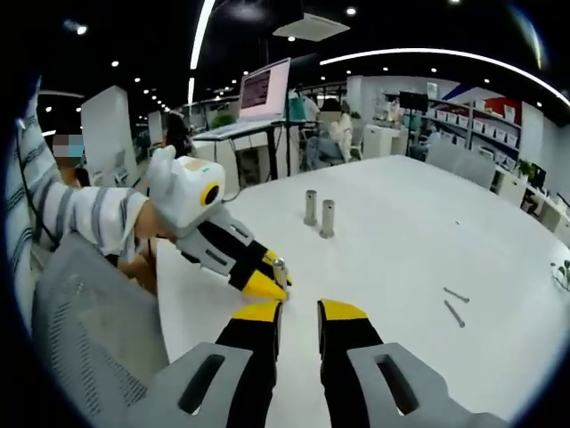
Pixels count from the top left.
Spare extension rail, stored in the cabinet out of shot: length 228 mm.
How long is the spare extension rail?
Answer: 228 mm
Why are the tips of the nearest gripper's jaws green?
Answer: They aren't green, they're yellow.
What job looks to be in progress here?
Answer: Someone is using a hand-held gripper to pick up or place a small metal part on a white table.
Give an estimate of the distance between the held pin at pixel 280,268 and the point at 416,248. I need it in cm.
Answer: Approximately 24.5 centimetres
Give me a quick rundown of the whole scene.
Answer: A wide-angle view over a white table in a busy open office, with a few small metal parts lying or standing on it. A person on the left in a striped top works a gripper with yellow tips, and the camera's own yellow-tipped jaws are at the bottom. Behind are a laptop, shelves, other people and a dark ceiling with strip lights.
